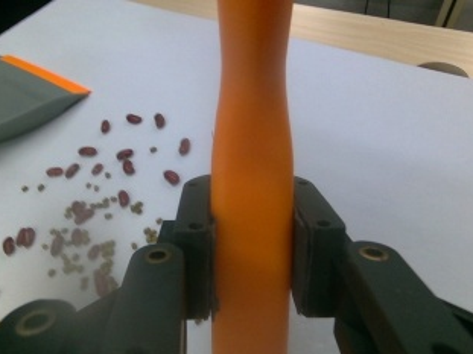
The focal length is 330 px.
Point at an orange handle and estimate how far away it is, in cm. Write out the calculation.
Pixel: (253, 142)
Edge pixels: (212, 182), (292, 182)
Size in the image = 292 - 212 = 80 px
Actual size: about 2.1 cm
Depth = focal length * actual size / size in the image = 330 * 2.1 / 80 = 8.7 cm
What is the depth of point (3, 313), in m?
0.223
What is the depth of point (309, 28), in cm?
39.4
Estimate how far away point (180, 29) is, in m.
0.402
